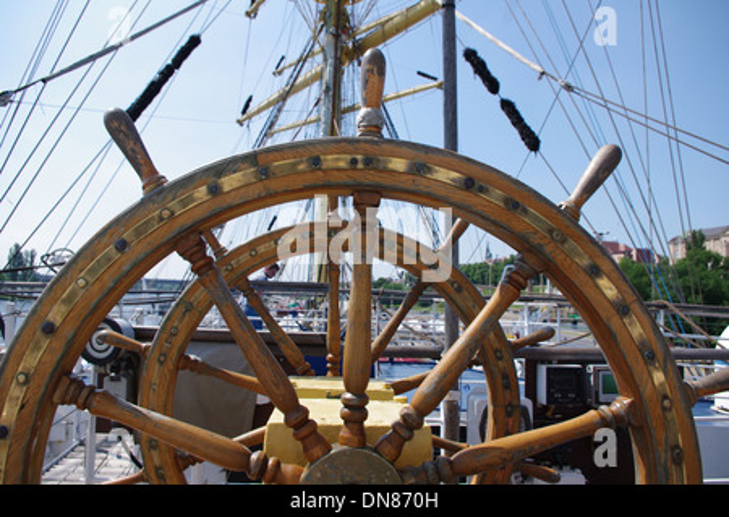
Looking at the picture, what's the actual width of the ship's wheel spoke located at (x=358, y=326)? Report lengths in meters. Digits only.
0.05
How far away does the wheel hub located at (x=352, y=469) sit from the point where this was shot? Report lengths in meters. Digits only.
1.20
